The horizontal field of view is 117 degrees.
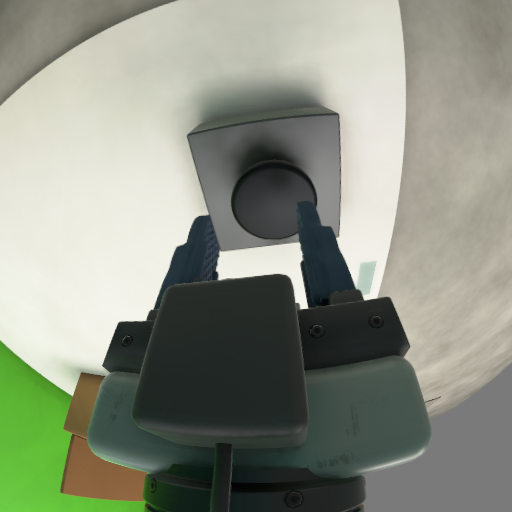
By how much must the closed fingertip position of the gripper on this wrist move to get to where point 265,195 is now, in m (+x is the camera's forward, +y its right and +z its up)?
(0.021, 0.007, 0.025)

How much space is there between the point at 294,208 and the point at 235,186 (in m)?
0.05

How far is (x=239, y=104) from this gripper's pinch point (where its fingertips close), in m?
0.13

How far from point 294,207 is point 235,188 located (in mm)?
46

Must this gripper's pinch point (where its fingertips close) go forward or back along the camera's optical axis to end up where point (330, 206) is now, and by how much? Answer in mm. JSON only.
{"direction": "forward", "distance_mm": 59}

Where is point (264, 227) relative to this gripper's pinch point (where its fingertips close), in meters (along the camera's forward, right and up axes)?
(0.038, 0.007, 0.004)

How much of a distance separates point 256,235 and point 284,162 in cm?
6.2

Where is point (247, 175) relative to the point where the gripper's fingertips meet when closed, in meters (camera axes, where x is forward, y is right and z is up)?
(0.011, -0.006, 0.037)

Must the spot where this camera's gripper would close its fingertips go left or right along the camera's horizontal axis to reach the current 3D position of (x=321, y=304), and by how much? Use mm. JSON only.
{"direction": "right", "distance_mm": 24}

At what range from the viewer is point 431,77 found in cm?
19.0

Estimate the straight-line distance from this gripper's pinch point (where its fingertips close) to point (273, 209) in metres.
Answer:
0.04

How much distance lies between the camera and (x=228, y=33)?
15.8 centimetres

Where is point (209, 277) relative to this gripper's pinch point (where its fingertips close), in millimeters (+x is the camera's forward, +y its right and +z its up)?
(-21, -25, -30)

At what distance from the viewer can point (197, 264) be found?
0.12 m

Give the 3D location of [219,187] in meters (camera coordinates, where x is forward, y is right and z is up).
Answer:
(0.205, -0.031, 0.058)

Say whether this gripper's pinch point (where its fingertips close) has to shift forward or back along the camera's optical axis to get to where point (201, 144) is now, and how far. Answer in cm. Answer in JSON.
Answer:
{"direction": "forward", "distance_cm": 2.3}

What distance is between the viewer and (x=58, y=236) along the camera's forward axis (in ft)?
0.97

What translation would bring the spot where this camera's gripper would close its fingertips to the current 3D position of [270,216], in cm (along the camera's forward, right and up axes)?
(3.2, 1.1, 1.2)

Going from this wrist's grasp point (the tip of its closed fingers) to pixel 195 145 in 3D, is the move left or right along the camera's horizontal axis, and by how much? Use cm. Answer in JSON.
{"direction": "left", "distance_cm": 4.7}

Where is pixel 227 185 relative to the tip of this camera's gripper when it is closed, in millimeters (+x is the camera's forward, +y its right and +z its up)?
(47, -24, 41)
